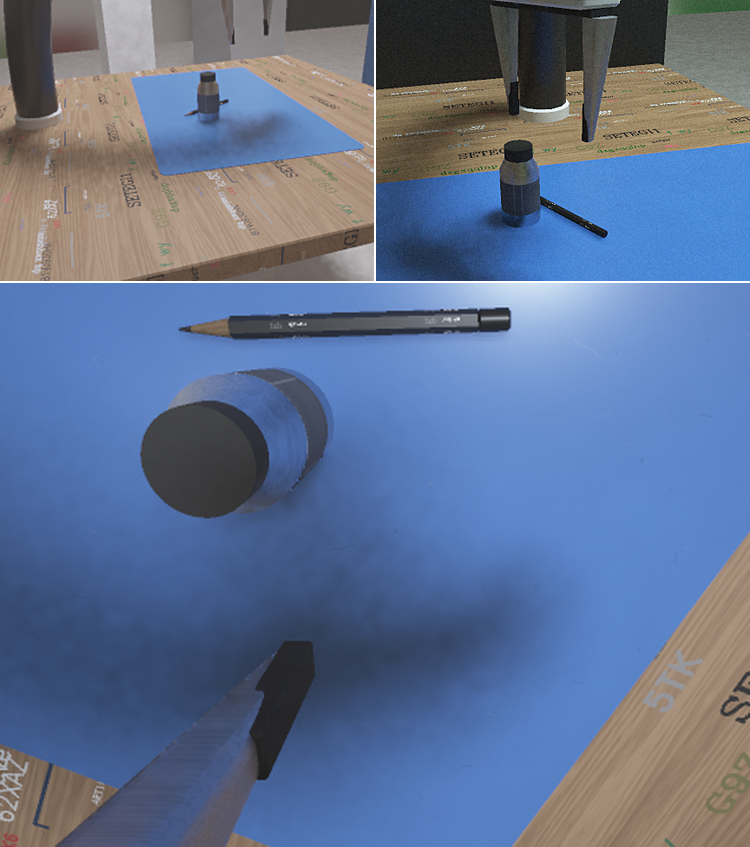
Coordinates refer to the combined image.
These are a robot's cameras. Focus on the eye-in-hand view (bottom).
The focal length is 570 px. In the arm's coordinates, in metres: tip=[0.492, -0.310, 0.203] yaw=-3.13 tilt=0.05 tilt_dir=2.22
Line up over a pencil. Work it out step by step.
Pencil: at (358, 324)
Where the gripper would land: (482, 490)
Offset right in the image ~ -0.049 m
Offset up in the image ~ 0.066 m
Image right, in the arm's axes = (cos(yaw), sin(yaw)) = (cos(-3.13), sin(-3.13)) = (-1.000, -0.012)
Image up, in the arm's axes = (-sin(yaw), cos(yaw)) = (0.012, -1.000)
Move = offset right * image right + offset up * image up = -0.049 * (-1.000, -0.012) + 0.066 * (0.012, -1.000) = (0.050, -0.065) m
New position = tip + move = (0.492, -0.310) + (0.050, -0.065) = (0.542, -0.375) m
Distance to move = sqrt(0.050**2 + (-0.065)**2) = 0.082 m
Lined up before moving (within 0.02 m)? 0.082 >= 0.02, so no
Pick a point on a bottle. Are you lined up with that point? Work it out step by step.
Bottle: at (236, 442)
Where the gripper would land: (482, 490)
Offset right in the image ~ -0.073 m
Offset up in the image ~ 0.035 m
Image right, in the arm's axes = (cos(yaw), sin(yaw)) = (cos(-3.13), sin(-3.13)) = (-1.000, -0.012)
Image up, in the arm's axes = (-sin(yaw), cos(yaw)) = (0.012, -1.000)
Move = offset right * image right + offset up * image up = -0.073 * (-1.000, -0.012) + 0.035 * (0.012, -1.000) = (0.073, -0.034) m
New position = tip + move = (0.492, -0.310) + (0.073, -0.034) = (0.565, -0.344) m
Distance to move = sqrt(0.073**2 + (-0.034)**2) = 0.081 m
Lined up (within 0.02 m)? 0.081 >= 0.02, so no
